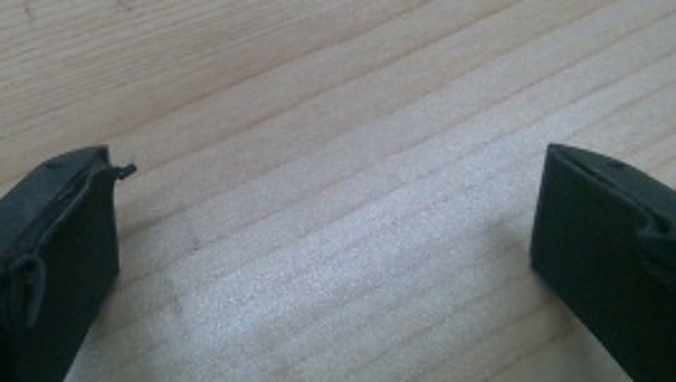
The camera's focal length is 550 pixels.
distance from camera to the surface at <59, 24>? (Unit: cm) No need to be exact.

12 centimetres

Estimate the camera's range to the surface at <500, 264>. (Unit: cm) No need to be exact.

11 centimetres

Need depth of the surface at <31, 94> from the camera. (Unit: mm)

111 millimetres

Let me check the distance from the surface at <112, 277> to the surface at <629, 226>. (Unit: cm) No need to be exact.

8 centimetres

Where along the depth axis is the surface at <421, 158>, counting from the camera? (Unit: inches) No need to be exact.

5 inches

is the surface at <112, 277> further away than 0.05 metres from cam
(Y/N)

Y

